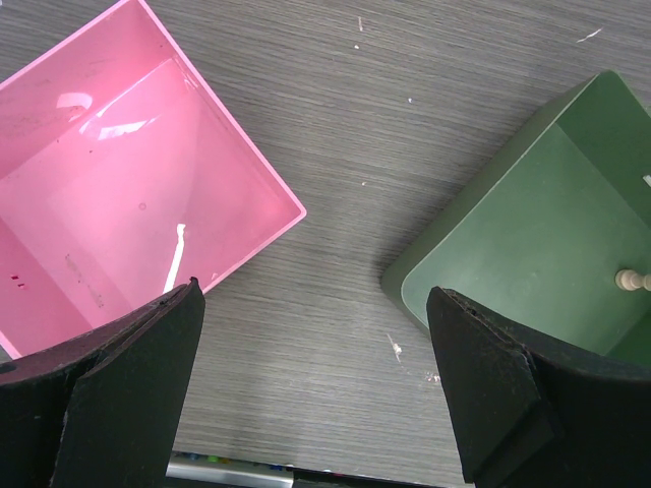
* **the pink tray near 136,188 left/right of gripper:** left
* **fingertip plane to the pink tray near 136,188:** 0.126 meters
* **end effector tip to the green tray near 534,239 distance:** 0.232 meters
